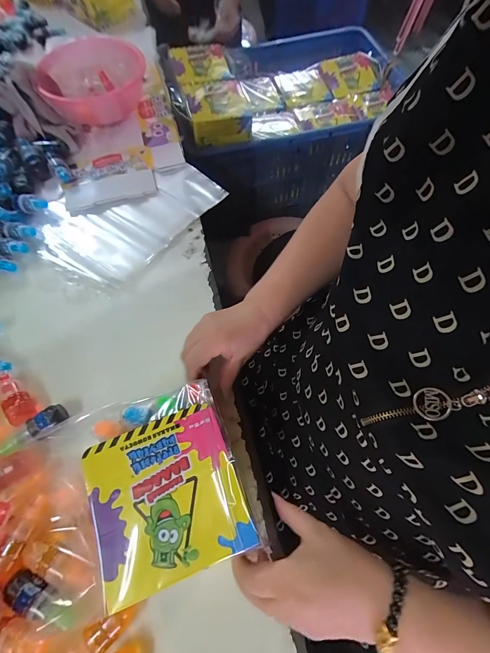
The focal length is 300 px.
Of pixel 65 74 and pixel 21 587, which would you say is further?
pixel 65 74

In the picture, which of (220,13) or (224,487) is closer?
(224,487)

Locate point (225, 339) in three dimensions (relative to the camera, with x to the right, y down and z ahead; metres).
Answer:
(-0.023, 0.015, 0.353)

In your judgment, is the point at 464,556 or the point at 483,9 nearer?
the point at 483,9

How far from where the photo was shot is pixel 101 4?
81.8cm

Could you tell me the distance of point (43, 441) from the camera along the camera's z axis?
36.1 centimetres

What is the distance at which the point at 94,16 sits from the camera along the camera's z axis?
2.773 feet

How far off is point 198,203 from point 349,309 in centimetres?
41.9

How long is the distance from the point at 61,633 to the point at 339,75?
1223 mm

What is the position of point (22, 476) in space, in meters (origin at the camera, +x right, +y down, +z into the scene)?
(-0.253, 0.172, 0.346)

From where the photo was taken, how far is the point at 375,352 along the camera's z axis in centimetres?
20.6

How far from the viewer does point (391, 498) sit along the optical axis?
0.828 ft

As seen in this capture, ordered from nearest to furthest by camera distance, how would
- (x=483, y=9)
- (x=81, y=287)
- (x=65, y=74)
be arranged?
(x=483, y=9) → (x=81, y=287) → (x=65, y=74)

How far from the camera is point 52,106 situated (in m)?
0.585

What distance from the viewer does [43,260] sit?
0.501 metres

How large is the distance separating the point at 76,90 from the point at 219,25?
477 millimetres

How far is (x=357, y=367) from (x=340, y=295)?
57 mm

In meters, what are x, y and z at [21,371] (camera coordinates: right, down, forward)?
(-0.314, 0.063, 0.427)

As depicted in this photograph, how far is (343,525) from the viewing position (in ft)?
1.076

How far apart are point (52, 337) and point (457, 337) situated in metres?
0.491

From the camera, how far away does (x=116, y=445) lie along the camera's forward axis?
289mm

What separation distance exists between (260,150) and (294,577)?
0.777m

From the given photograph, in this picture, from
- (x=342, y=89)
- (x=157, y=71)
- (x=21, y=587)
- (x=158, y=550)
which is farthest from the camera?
(x=342, y=89)
